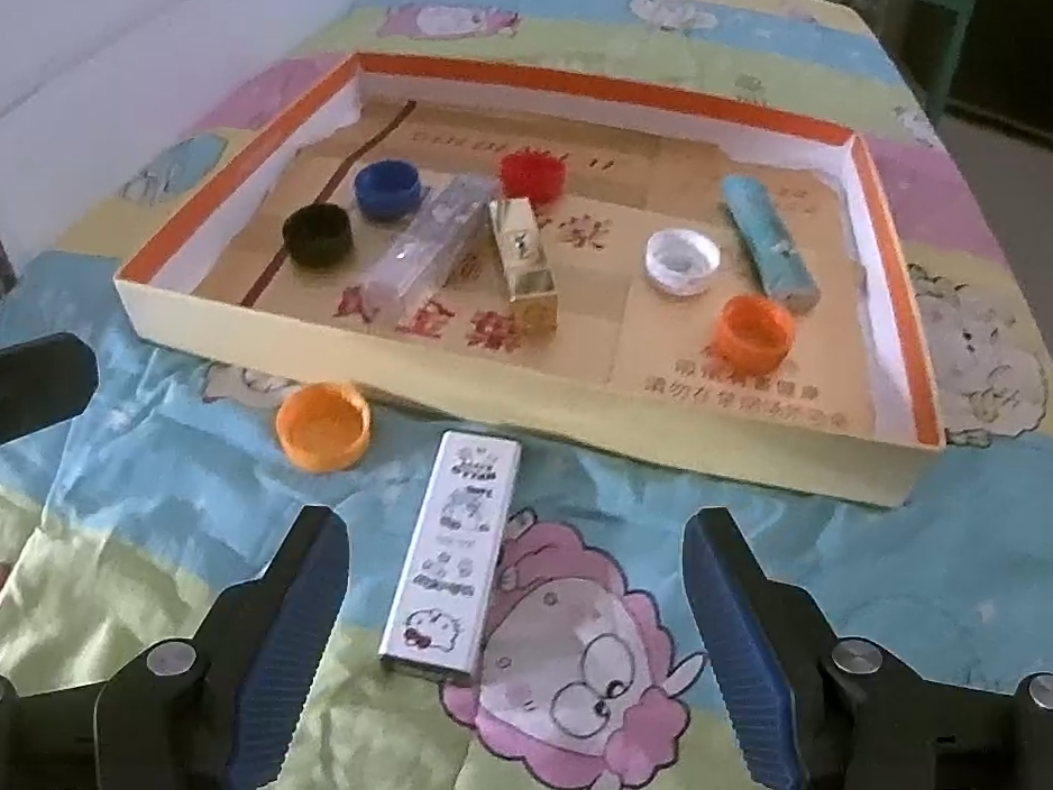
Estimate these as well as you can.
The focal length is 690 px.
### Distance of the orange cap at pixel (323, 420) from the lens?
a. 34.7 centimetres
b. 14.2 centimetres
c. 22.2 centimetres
c

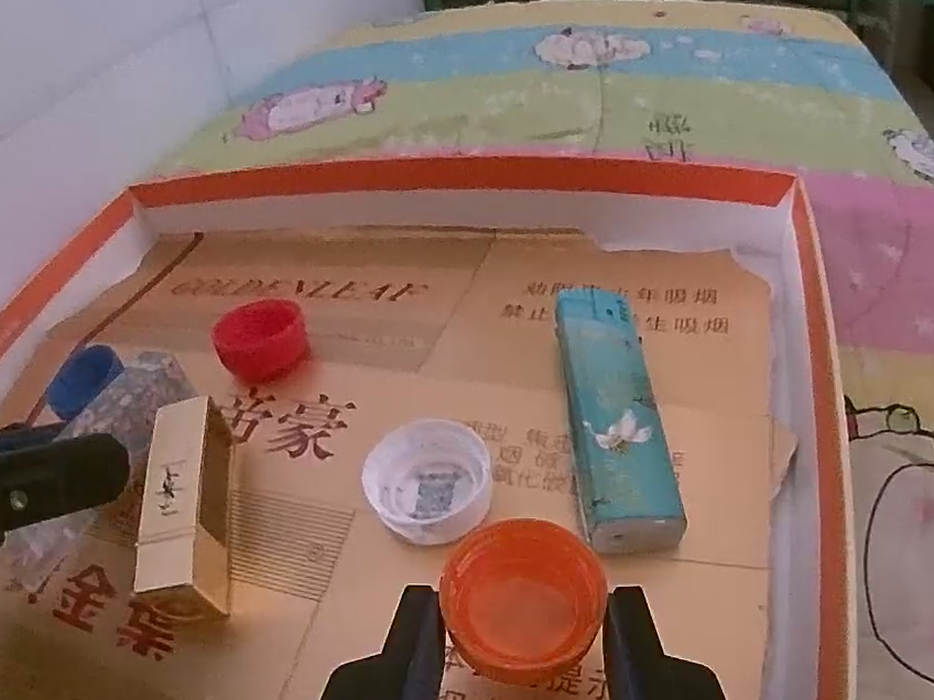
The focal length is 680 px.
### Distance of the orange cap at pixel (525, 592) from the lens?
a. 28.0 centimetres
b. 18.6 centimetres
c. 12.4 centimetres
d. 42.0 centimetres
c

